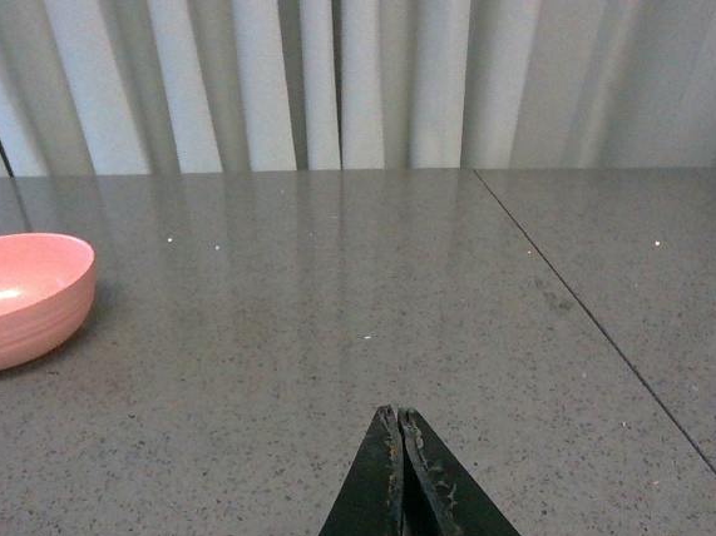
Side of the bowl at <15, 293> with respect to the end effector: left or right?
Answer: left
what is distance of the bowl at <15, 293> to the camera
Answer: 37.9 centimeters
